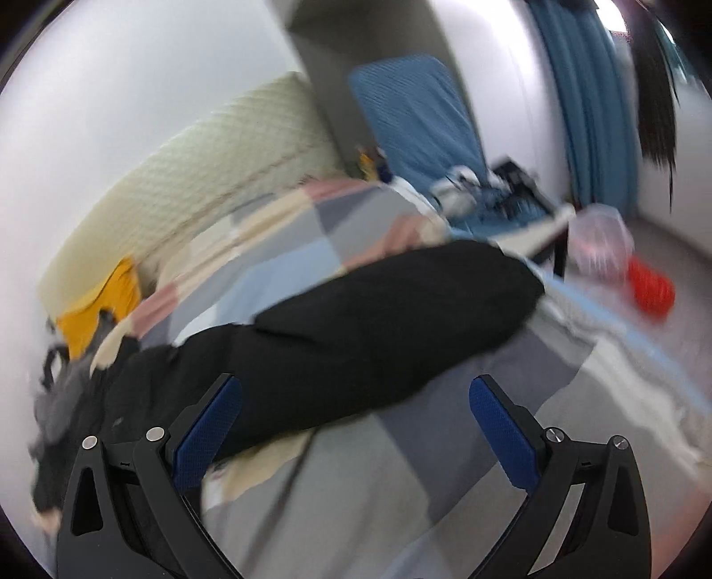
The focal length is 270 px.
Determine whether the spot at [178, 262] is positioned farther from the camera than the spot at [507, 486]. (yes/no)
Yes.

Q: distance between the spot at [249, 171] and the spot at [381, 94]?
About 57.1 cm, straight-line.

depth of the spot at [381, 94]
I'd estimate 59.4 cm.

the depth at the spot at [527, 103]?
The spot at [527, 103] sits about 72.9 cm away.

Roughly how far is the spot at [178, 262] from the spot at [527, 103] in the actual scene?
I get 142.0 cm.

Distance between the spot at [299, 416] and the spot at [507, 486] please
It comes to 16.8 cm.

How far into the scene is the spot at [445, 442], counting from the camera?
Depth: 16.6 cm.

